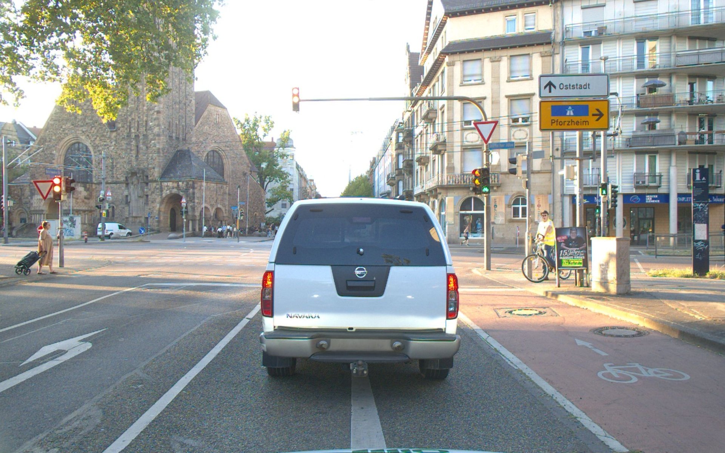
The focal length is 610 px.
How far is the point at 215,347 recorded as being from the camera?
750cm

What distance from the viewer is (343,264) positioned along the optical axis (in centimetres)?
530

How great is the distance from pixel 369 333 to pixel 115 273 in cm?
1623

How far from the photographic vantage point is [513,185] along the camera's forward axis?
162 ft

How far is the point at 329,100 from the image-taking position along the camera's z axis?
70.7 ft

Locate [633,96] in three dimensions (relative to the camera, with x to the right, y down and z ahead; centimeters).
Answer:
(2019, -915, 4644)

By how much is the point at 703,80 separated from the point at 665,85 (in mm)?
3097

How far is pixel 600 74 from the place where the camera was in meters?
13.1

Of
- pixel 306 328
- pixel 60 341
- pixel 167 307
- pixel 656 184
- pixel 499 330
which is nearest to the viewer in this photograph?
pixel 306 328

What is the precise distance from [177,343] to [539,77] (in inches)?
363

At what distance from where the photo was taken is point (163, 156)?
76.8 metres

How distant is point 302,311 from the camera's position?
17.1ft

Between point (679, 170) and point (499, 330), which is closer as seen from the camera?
point (499, 330)

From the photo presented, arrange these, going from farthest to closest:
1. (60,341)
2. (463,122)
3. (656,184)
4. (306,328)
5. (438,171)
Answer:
1. (438,171)
2. (463,122)
3. (656,184)
4. (60,341)
5. (306,328)

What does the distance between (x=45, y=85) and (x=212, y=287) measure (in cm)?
1640

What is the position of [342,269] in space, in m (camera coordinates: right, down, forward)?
(-0.22, 0.38, 5.25)

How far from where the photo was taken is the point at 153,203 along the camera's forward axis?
76.6m

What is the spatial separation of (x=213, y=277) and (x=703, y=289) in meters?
12.1

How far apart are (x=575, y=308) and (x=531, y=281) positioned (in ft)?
15.8

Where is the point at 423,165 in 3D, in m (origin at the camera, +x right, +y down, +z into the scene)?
(5.98, -5.92, 66.59)

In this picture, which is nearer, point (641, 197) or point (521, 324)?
point (521, 324)

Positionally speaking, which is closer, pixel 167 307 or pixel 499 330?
pixel 499 330

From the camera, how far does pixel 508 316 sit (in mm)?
10149
